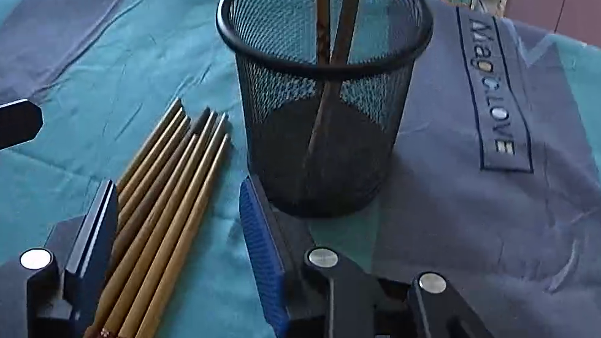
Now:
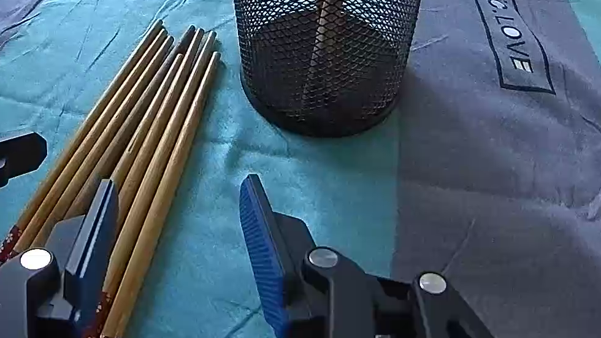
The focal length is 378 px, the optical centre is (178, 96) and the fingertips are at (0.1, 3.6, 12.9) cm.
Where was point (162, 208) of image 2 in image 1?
[174, 273]
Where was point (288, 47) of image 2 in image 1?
[289, 134]
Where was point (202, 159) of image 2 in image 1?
[210, 232]
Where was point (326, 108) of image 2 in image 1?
[320, 191]
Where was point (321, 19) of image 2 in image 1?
[318, 115]
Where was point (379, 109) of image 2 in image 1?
[367, 191]
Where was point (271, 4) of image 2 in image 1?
[275, 96]
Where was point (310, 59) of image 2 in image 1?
[307, 147]
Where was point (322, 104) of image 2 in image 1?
[316, 187]
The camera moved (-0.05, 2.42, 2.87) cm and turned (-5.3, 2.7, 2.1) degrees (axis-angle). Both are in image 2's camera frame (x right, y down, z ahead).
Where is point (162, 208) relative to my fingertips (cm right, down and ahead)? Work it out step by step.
Same point in image 1: (174, 273)
Lens distortion: too large to triangulate
Depth ≈ 14.2 cm
Right of the camera ≈ -0.6 cm
Down from the camera ≈ 4.4 cm
From the fingertips = (right, down, depth) − fingertips = (-0.6, 4.4, 14.2) − (0.1, 3.6, 12.9) = (-0.7, 0.8, 1.3) cm
Between the fingers? maybe
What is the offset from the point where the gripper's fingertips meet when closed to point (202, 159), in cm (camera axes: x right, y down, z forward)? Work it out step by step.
Same point in image 1: (210, 232)
Lens distortion: too large to triangulate
Depth ≈ 15.8 cm
Right of the camera = (x − centre x) × depth ÷ focal length = (202 − 178) × 15.8 ÷ 378 = 1.0 cm
Down from the camera = (y − centre y) × depth ÷ focal length = (159 − 96) × 15.8 ÷ 378 = 2.6 cm
From the fingertips = (right, down, depth) − fingertips = (1.0, 2.6, 15.8) − (0.1, 3.6, 12.9) = (0.9, -1.0, 2.9) cm
Between the fingers? no
